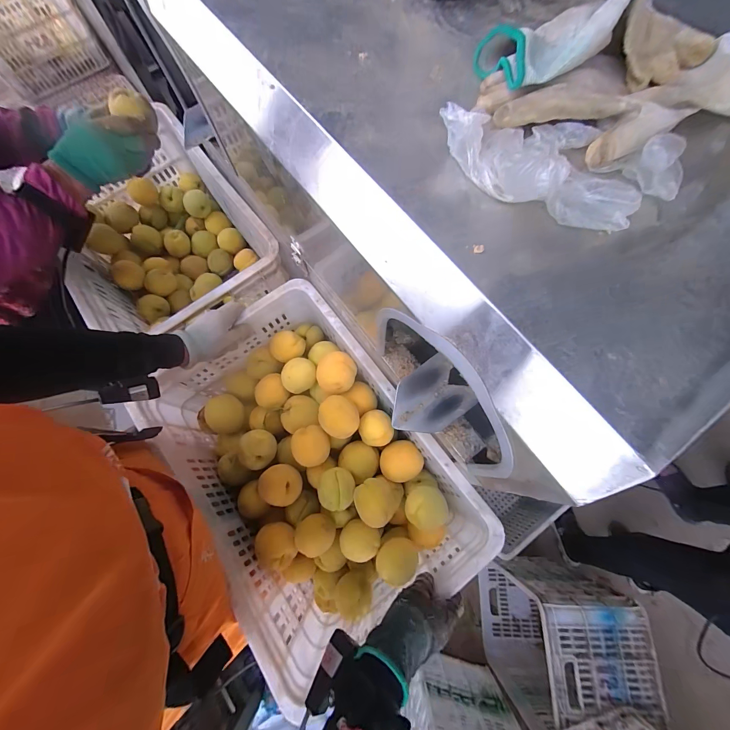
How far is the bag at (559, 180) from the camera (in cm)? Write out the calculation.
Opposite edges: (448, 148), (682, 181)
True size ≈ 18.0 cm
Apparent size = sqrt((682 - 448)^2 + (181 - 148)^2) = 236 px
Focal length ≈ 320 px
Depth = focal length * true size / apparent size = 320 * 18.0 / 236 = 24.4 cm
